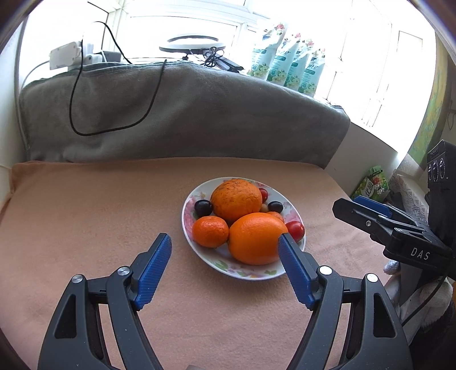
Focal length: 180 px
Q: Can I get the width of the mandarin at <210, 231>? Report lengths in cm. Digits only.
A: 4.2
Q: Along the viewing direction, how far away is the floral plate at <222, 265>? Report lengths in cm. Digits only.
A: 18.3
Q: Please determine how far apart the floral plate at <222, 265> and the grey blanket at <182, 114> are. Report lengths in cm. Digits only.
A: 23.8
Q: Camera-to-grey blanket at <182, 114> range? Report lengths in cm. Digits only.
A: 26.9
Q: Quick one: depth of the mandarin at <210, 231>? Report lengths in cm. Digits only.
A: 18.3
